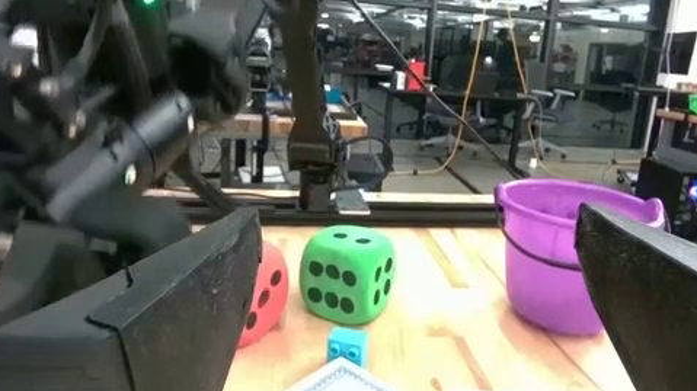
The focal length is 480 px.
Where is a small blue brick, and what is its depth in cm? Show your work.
Pixel: (348, 339)
Opposite edges: (327, 343), (367, 349)
Apparent size = sqrt((367 - 327)^2 + (349 - 343)^2) = 40 px
Real size ≈ 3.4 cm
Depth = focal length * real size / apparent size = 480 * 3.4 / 40 = 40.8 cm
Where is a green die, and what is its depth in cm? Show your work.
Pixel: (348, 256)
Opposite edges: (300, 275), (393, 275)
Apparent size = 393 - 300 = 93 px
Real size ≈ 9.7 cm
Depth = focal length * real size / apparent size = 480 * 9.7 / 93 = 50.1 cm
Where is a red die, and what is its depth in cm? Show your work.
Pixel: (271, 291)
Opposite edges: (258, 339), (280, 250)
Apparent size = sqrt((280 - 258)^2 + (339 - 250)^2) = 92 px
Real size ≈ 8.3 cm
Depth = focal length * real size / apparent size = 480 * 8.3 / 92 = 43.3 cm
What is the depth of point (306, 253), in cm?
48.3
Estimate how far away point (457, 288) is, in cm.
57.2
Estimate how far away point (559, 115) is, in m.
5.08
